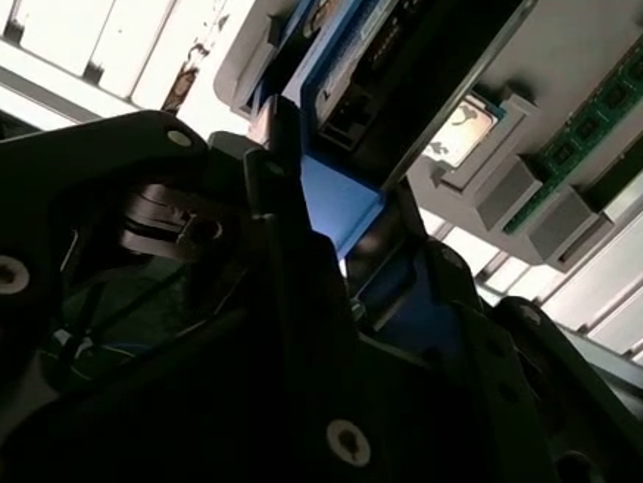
**distance from camera to the point at (31, 198)? No need to be exact.**
8 centimetres.

**Depth to the point at (177, 156), please. No need to be exact.**
10 centimetres.

**Is the point at (471, 186) less than 10 centimetres out from the lens?**
No.

**the point at (393, 405) or the point at (292, 11) nearer to camera**
The point at (393, 405).

**distance from camera to the point at (43, 140)? No need to be exact.**
9 centimetres.

